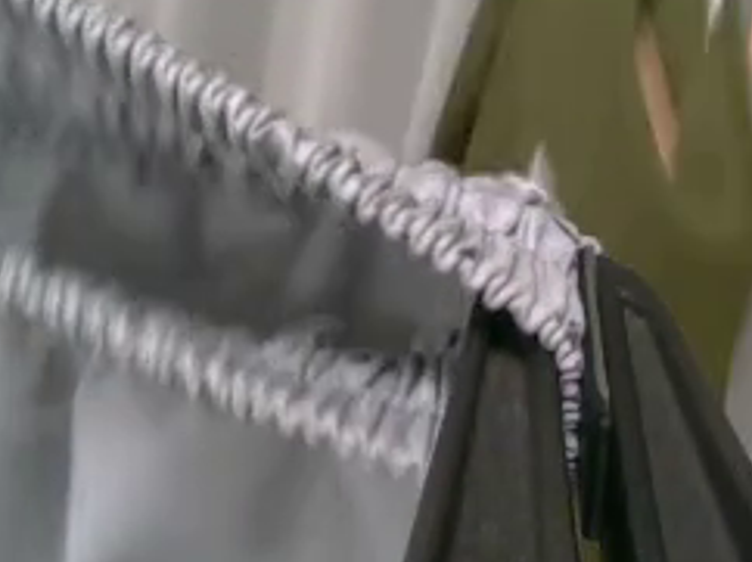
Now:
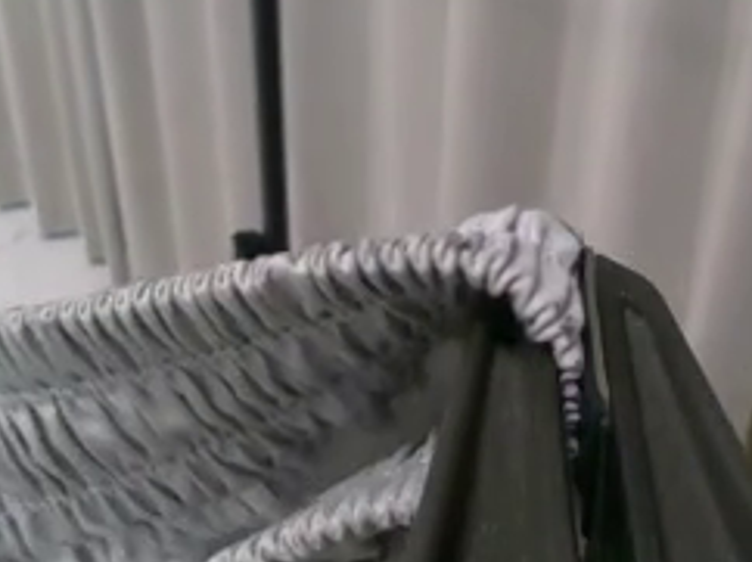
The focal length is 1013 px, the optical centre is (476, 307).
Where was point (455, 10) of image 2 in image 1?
out of view
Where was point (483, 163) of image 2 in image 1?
out of view
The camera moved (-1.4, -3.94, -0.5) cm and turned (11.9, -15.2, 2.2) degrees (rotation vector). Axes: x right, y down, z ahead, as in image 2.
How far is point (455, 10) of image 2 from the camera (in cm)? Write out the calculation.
In image 1: out of view, so can't triangulate
Depth ≈ 129.3 cm
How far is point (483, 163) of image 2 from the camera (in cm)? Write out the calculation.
In image 1: out of view, so can't triangulate
Depth ≈ 137.8 cm
